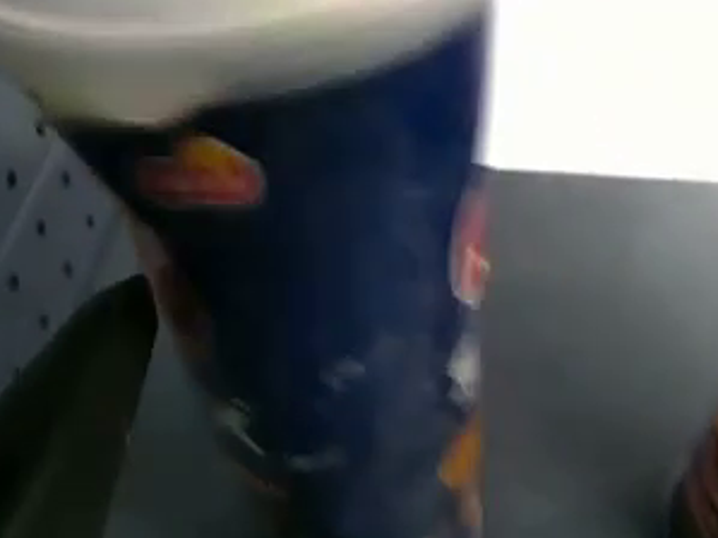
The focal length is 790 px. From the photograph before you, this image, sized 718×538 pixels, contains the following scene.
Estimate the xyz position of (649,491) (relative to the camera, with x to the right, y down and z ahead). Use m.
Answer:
(0.095, 0.073, 0.247)

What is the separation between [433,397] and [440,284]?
29 mm

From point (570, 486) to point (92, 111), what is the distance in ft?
0.699

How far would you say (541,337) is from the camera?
289mm

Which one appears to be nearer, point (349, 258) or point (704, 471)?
point (349, 258)

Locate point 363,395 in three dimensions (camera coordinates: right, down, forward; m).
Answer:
(0.001, 0.021, 0.127)

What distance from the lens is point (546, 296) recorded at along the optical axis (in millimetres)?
300

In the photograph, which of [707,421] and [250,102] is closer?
[250,102]

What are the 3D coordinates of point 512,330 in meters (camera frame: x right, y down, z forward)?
(0.057, 0.023, 0.293)

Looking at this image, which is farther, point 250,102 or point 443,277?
point 443,277

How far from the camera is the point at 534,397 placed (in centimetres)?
27.4

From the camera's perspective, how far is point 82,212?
0.342 m

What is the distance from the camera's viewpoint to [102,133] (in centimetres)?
8.8

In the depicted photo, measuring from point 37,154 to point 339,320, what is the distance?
243 millimetres

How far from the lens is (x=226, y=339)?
115 millimetres

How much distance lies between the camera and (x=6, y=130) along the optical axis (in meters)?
0.302

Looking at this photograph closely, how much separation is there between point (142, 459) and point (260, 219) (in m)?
0.216

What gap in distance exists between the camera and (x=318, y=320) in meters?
0.110

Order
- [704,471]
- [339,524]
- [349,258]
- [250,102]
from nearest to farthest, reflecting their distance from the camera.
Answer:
[250,102] → [349,258] → [339,524] → [704,471]

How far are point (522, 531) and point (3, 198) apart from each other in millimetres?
222

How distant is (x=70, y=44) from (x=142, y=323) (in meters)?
0.051

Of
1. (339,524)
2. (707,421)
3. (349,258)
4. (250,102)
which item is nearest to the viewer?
(250,102)

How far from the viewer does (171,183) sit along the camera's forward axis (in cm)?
9.1
